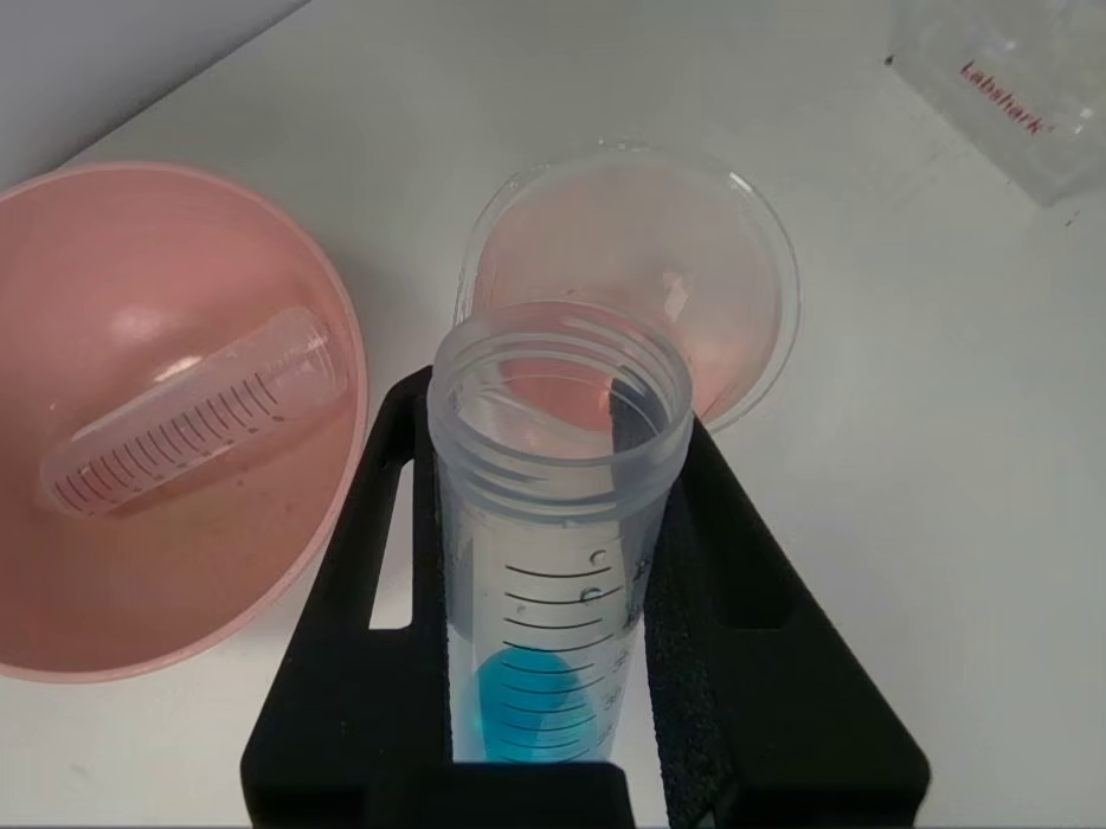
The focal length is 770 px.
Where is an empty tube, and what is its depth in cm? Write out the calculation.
Pixel: (188, 415)
Edge pixels: (167, 379), (212, 460)
Size in the image = √((212 − 167)² + (460 − 379)²) = 93 px
True size ≈ 2.9 cm
Distance = focal length × true size ÷ size in the image = 770 × 2.9 ÷ 93 = 24.0 cm
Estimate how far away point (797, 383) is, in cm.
28.7
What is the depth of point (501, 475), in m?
0.094
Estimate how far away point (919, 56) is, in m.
0.309
